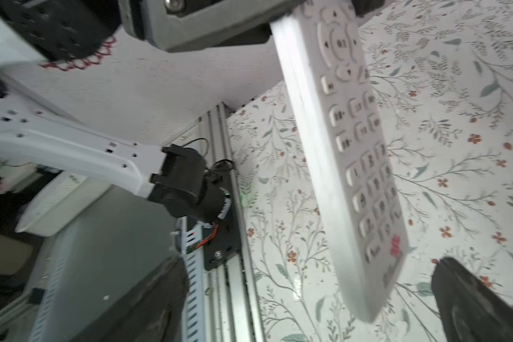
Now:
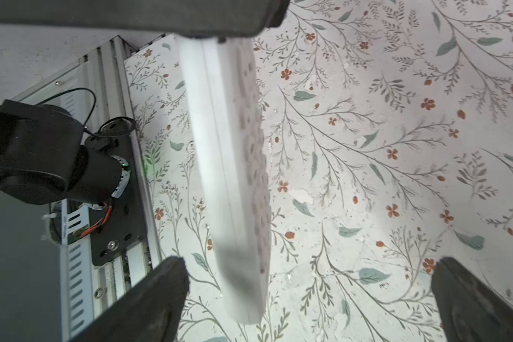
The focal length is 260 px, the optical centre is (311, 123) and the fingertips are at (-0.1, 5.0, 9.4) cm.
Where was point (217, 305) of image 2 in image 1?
[295, 307]
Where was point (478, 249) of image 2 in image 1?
out of view
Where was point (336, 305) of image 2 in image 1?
[396, 313]
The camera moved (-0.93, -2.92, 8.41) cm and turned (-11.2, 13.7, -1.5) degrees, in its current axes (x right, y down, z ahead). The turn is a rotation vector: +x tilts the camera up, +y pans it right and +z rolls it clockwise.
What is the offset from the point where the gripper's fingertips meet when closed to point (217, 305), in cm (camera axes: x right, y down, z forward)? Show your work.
Match in image 1: (295, 307)
Lens distortion: small
Corrected for the turn = (295, 307) rotated by (11.2, -13.7, 1.5) degrees = (232, 244)
Parallax in y = 244 − 305 = -61 px
Pixels from centre = 244 − 123 = 121 px
Depth = (focal length × move down − pixels from centre × move ahead) ÷ parallax = (260 × (-2.92) − 121 × 8.41) ÷ (-61) = (-759.2 − 1017.61) ÷ (-61) = -1776.81 ÷ (-61) = 29.1 cm
Right of the camera ≈ -10.6 cm
Down from the camera ≈ 19.1 cm
From the fingertips = (right, down, depth) − fingertips = (-10.6, 19.1, 29.1) − (-0.1, 5.0, 9.4) = (-10.5, 14.1, 19.7) cm
Between the fingers? no
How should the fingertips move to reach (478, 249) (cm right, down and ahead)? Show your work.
Match in image 1: out of view, so can't triangulate
Estimated depth ≈ 25.6 cm
Right of the camera ≈ 16.5 cm
Down from the camera ≈ 11.7 cm
From the fingertips = (right, down, depth) − fingertips = (16.5, 11.7, 25.6) − (-0.1, 5.0, 9.4) = (16.6, 6.7, 16.2) cm
Between the fingers? no
